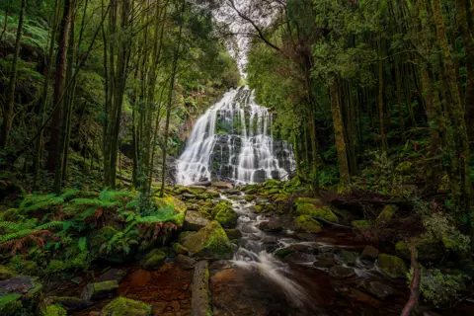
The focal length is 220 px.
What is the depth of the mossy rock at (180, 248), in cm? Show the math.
Opposite edges: (172, 244), (186, 254)
Actual span ≈ 39.8 cm
Span in pixels = √((186 - 172)² + (254 - 244)²) = 17 px
Depth = focal length · actual span / span in pixels = 220 · 39.8 / 17 = 515.1 cm
